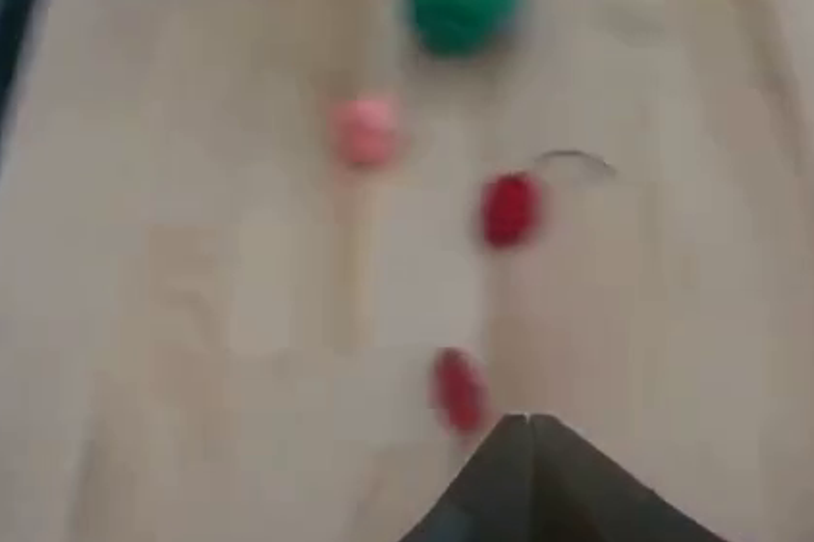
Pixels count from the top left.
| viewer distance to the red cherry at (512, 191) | 23.6 centimetres |
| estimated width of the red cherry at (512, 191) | 2.1 centimetres |
